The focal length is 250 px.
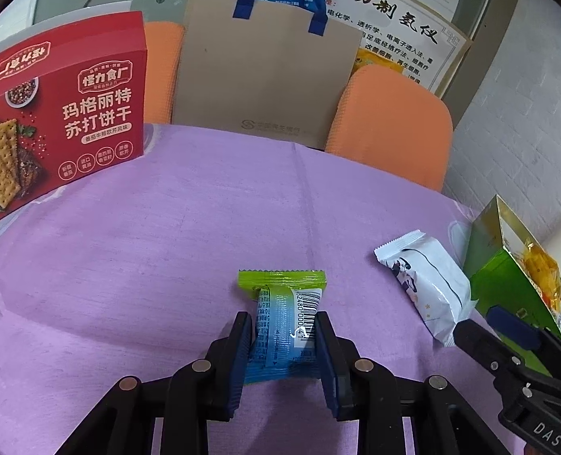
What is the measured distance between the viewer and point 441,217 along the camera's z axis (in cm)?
29.0

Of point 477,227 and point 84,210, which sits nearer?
point 84,210

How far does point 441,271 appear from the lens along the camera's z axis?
16.4 centimetres

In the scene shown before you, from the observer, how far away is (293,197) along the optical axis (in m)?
0.22

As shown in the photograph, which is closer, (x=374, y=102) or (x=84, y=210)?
(x=84, y=210)

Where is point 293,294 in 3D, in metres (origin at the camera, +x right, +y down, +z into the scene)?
(0.006, 0.031, 0.113)

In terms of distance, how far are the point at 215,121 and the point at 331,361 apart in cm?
62.3

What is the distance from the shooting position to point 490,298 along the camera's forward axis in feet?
0.56

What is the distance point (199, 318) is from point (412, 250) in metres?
0.16

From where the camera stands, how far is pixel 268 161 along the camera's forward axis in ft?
0.83

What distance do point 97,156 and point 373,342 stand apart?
10.51 inches

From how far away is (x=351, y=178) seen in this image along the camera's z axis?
0.28 m

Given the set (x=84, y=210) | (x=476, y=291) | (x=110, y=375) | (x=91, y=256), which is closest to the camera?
(x=110, y=375)

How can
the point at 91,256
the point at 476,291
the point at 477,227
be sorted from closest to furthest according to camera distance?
the point at 91,256
the point at 476,291
the point at 477,227

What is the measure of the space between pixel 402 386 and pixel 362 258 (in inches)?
5.22

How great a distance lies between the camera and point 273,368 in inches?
3.75

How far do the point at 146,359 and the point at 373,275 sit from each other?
164 millimetres

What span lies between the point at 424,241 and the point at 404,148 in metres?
0.45

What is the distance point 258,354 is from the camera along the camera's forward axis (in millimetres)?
97

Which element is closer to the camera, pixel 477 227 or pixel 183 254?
pixel 183 254

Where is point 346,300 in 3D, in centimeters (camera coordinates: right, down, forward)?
(4.4, 4.8, 15.8)

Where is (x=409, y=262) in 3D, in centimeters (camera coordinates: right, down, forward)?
(9.6, 2.4, 16.6)

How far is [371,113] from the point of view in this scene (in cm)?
49.9
